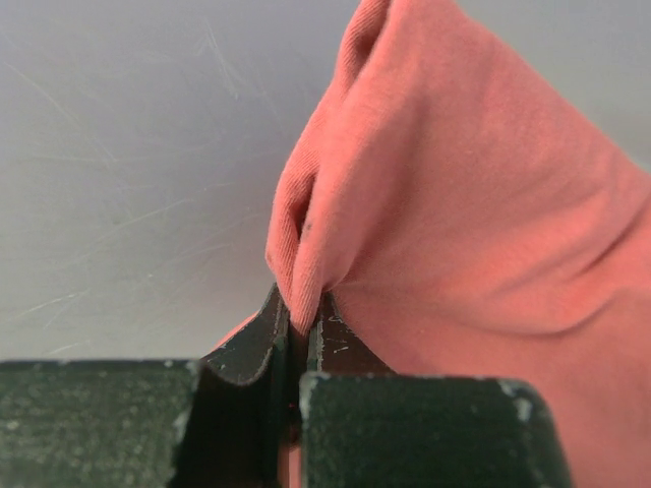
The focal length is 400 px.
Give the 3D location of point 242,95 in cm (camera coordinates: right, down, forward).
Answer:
(-5.1, -9.6, 25.0)

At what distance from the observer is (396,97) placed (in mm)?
113

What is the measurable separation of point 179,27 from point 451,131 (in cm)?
16.2

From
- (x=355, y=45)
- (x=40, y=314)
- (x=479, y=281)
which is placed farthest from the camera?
(x=40, y=314)

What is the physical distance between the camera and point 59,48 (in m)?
0.18

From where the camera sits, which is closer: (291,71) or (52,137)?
(52,137)

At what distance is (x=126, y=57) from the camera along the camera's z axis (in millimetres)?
200

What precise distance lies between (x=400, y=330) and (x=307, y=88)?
0.20 meters

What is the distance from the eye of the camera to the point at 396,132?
0.12m

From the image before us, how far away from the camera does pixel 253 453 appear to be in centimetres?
6.0

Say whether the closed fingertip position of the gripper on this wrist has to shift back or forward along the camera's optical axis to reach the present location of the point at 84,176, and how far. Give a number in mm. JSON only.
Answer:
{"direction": "forward", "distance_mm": 69}

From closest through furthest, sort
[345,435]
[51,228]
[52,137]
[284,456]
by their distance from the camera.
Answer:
[345,435], [284,456], [52,137], [51,228]

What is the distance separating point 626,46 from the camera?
0.25 metres

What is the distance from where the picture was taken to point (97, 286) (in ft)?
0.85

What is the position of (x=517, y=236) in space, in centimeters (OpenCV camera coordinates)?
(7.5, -0.4, 15.3)

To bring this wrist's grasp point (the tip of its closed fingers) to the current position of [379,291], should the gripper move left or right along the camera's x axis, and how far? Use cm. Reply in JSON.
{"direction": "right", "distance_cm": 2.6}

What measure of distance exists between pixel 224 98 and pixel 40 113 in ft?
0.32

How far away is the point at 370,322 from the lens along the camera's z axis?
0.14m

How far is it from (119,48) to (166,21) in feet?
0.09

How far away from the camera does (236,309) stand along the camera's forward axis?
1.171 feet

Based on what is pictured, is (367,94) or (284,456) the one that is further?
(367,94)

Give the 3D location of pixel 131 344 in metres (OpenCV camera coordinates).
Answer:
(-0.148, 0.075, 0.304)

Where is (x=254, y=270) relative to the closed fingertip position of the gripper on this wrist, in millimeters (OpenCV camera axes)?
(-54, 3, 195)

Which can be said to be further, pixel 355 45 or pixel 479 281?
pixel 479 281

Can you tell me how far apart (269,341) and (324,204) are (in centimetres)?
3.6

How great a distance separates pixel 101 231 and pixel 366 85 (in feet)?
0.66

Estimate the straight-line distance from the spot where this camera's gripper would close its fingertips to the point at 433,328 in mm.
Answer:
50
